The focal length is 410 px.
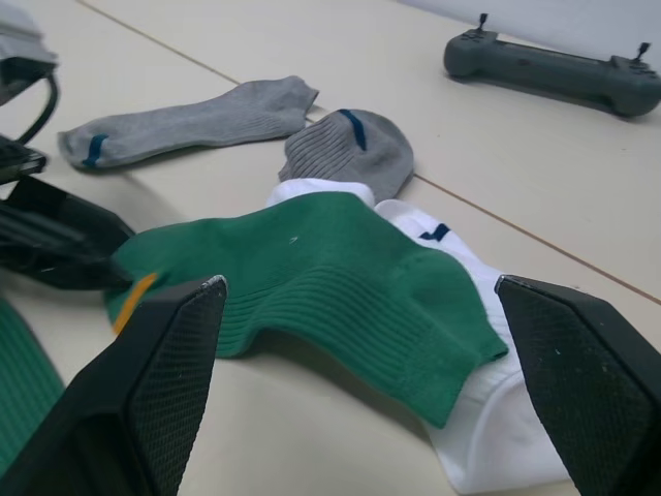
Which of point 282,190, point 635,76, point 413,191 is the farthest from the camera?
point 635,76

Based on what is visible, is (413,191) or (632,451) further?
(413,191)

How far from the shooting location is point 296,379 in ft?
0.580

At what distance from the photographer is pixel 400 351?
0.161m

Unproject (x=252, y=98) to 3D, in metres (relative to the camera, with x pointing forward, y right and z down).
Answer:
(0.361, -0.070, -0.132)

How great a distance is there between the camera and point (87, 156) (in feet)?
0.889

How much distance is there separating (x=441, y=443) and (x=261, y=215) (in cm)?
13.0

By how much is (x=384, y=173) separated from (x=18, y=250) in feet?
0.700

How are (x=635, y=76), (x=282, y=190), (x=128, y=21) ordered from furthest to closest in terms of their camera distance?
(x=128, y=21)
(x=635, y=76)
(x=282, y=190)

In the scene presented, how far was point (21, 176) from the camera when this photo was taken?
194mm

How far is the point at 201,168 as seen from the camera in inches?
11.28

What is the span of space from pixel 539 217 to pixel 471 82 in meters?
0.229

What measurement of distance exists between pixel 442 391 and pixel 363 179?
16.2 cm

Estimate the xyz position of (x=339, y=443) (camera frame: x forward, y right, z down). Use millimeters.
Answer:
(160, 3, 79)

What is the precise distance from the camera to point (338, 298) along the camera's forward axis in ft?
0.534

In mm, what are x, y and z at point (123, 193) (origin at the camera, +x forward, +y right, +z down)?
(260, -135, -34)

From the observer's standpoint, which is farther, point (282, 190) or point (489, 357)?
point (282, 190)

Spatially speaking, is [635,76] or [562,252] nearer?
[562,252]

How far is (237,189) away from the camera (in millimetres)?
272

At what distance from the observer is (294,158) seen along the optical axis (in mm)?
259

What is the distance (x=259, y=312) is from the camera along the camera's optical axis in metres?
0.173

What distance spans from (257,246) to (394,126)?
16.2cm

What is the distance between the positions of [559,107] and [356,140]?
251mm
